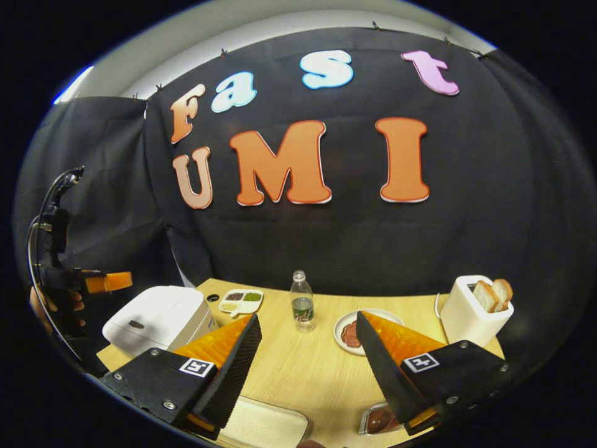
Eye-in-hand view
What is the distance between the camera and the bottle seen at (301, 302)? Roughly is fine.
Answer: 18 inches
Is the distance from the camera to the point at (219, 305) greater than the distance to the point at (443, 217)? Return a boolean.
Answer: true
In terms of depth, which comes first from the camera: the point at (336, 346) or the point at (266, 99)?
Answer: the point at (336, 346)
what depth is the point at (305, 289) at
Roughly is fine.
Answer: 19 inches
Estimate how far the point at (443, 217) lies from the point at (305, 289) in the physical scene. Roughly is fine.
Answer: 20 inches
